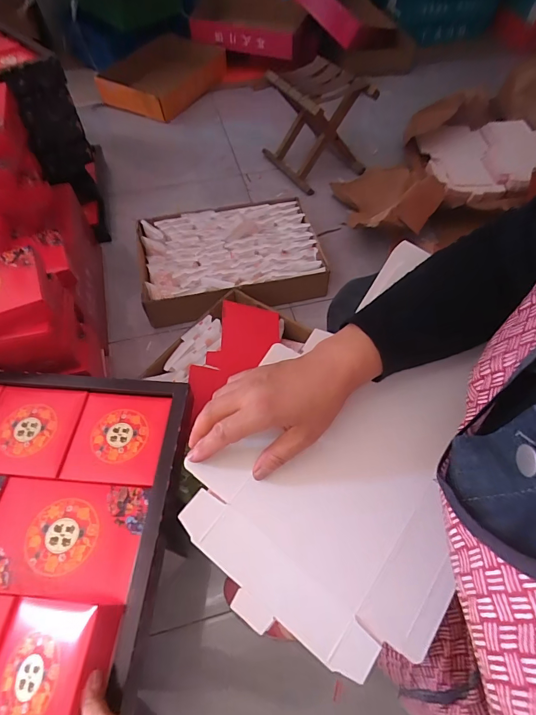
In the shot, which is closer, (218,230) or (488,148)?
(218,230)

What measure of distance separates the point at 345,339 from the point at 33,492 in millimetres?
450

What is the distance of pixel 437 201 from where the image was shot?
1.052 m

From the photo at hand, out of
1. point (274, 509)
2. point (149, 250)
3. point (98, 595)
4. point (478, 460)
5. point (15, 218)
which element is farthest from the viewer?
point (149, 250)

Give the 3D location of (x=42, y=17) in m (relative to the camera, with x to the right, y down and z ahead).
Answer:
(-0.938, -1.411, 1.581)

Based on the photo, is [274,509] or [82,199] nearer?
[274,509]

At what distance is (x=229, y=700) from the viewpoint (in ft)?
1.896

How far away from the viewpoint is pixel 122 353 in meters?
0.923

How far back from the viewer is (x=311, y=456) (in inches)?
13.76

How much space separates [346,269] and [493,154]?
2.326 ft

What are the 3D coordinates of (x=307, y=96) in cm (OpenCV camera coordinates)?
(11.1, -73.8, 107.8)

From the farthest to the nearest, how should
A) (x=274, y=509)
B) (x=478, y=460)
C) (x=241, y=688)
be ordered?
(x=241, y=688)
(x=274, y=509)
(x=478, y=460)

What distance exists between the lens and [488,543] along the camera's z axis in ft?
0.620

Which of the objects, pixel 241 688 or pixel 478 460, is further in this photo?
pixel 241 688

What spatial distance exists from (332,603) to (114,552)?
28.9 centimetres

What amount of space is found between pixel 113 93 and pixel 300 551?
1.696 meters

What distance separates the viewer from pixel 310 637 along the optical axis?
0.283 m

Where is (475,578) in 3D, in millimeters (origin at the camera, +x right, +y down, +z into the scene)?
(107, 114, 196)

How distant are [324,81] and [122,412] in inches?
46.62

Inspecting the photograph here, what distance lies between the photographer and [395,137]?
1.402 m

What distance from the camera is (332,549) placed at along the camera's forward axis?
31.9 centimetres

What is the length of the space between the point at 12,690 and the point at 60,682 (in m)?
0.064

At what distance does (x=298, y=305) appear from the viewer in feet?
3.280
